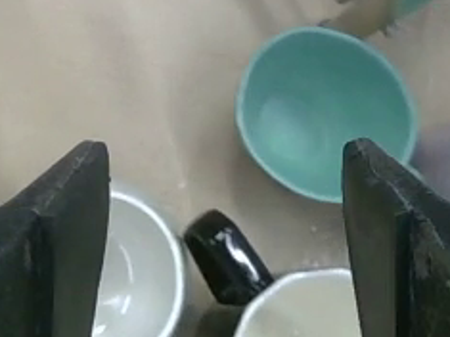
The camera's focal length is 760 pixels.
Input: If the photo is trimmed a little at a time from the bottom, which of the black handle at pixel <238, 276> or the teal cup at pixel <318, 89> gets cut off first?
Output: The black handle.
Input: If the arm carries something sideways from the black handle to the teal cup at pixel <318, 89>, which direction does it move across the picture, right or left?
Output: Right.
Input: Sweeping the white cup at pixel <156, 299> farther from the black handle: fingers go on which side of the white cup at pixel <156, 299>, left or right, in the camera view?
Output: Right.
Input: When swapping the white cup at pixel <156, 299> and the teal cup at pixel <318, 89>, which object travels toward the left of the frame: the white cup at pixel <156, 299> or the teal cup at pixel <318, 89>?
Output: The teal cup.
